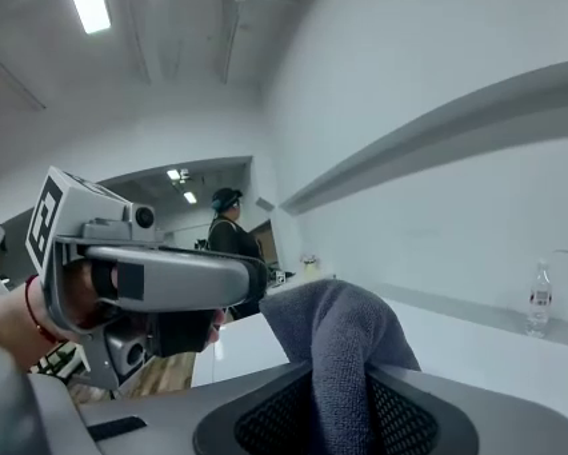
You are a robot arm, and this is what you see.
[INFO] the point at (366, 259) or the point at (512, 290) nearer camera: the point at (512, 290)
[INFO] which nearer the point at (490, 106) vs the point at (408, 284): the point at (490, 106)
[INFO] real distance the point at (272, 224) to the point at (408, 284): 188.4 cm
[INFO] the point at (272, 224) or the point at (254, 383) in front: the point at (254, 383)
